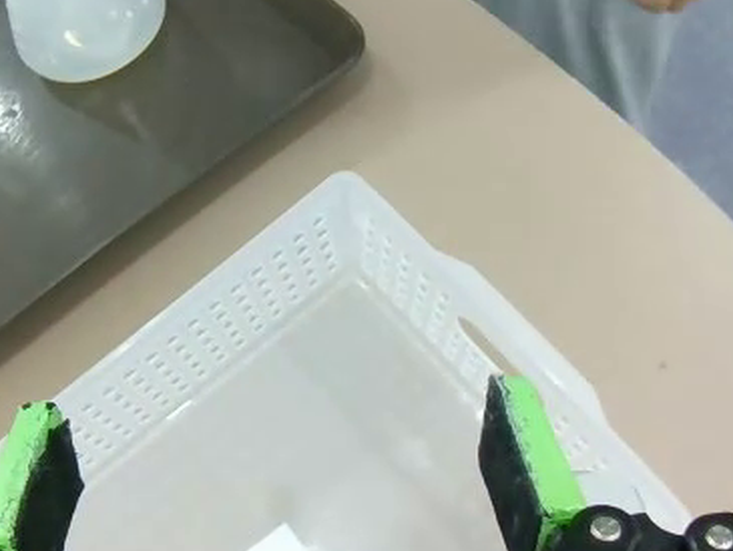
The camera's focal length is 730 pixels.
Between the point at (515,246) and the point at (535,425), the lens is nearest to the point at (535,425).
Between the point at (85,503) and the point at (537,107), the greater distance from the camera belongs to the point at (537,107).
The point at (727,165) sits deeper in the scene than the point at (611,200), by 980 mm.
